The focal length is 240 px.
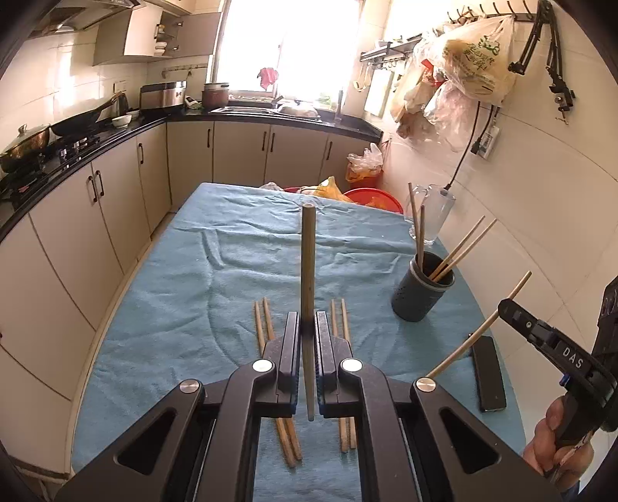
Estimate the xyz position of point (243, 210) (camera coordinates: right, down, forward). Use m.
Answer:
(-0.148, -0.110, 0.537)

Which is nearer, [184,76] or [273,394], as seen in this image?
[273,394]

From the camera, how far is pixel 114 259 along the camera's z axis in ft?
3.102

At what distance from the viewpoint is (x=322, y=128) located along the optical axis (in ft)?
4.356

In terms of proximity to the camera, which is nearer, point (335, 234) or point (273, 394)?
point (273, 394)

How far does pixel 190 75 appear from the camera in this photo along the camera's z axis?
136.3 centimetres

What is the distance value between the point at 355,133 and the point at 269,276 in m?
1.307

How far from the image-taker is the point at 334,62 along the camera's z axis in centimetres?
146.3

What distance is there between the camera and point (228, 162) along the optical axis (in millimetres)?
1437

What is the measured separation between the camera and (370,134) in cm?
135.9

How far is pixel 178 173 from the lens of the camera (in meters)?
1.449

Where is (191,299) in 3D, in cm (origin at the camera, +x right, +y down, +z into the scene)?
(-17.6, 6.3, 32.6)

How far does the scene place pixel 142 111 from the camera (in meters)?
1.092

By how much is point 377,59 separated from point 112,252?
2.091m

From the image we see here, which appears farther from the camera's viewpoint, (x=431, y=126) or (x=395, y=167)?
(x=395, y=167)

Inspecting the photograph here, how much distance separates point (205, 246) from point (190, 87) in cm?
189.7

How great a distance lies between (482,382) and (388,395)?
1.278 feet

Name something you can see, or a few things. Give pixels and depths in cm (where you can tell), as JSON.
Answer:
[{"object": "wooden chopstick", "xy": [308, 263], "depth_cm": 10.3}, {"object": "clear glass jug", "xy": [431, 214]}, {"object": "dark round holder", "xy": [423, 288], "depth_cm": 32.9}, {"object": "blue cloth", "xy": [193, 294], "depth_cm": 33.5}, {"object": "black phone", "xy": [489, 373], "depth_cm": 29.5}]
